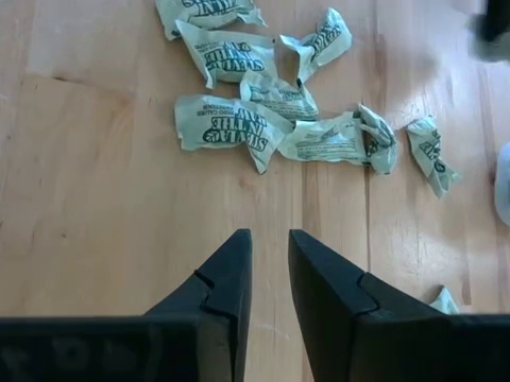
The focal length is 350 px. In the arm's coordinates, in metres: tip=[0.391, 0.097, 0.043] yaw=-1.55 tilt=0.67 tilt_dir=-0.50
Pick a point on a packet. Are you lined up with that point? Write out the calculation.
Packet: at (228, 53)
Where the gripper would land, going straight down: (223, 253)
Offset right in the picture ≈ -0.002 m
Offset up in the picture ≈ 0.094 m
Picture right, in the arm's axes = (cos(yaw), sin(yaw)) = (cos(-1.55), sin(-1.55)) = (0.021, -1.000)
Picture up, in the arm's axes = (-sin(yaw), cos(yaw)) = (1.000, 0.021)
Move = offset right × picture right + offset up × picture up = -0.002 × (0.021, -1.000) + 0.094 × (1.000, 0.021) = (0.094, 0.004) m
Goal = tip + move = (0.391, 0.097) + (0.094, 0.004) = (0.485, 0.101) m
Length of the move = √(0.094² + 0.004²) = 0.094 m
Lined up (within 0.02 m)? 0.094 ≥ 0.02, so no
